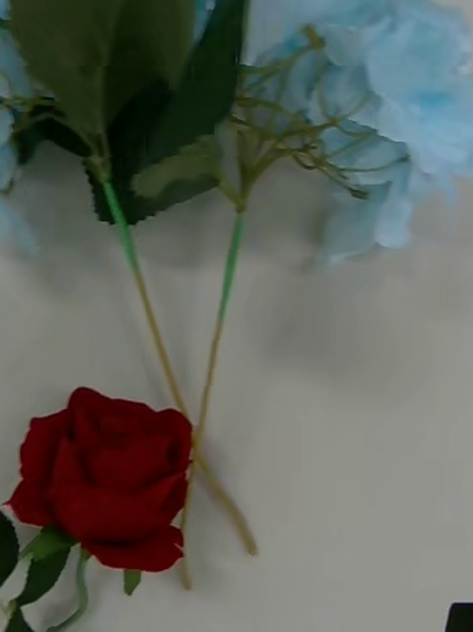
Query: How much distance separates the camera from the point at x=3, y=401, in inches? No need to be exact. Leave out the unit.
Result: 12
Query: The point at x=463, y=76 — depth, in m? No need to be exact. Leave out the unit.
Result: 0.21
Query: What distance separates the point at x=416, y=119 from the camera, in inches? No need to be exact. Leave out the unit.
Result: 8
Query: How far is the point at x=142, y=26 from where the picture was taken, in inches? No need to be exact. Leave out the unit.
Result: 9
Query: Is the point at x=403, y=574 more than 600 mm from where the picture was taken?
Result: No
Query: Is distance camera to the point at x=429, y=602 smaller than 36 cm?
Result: Yes
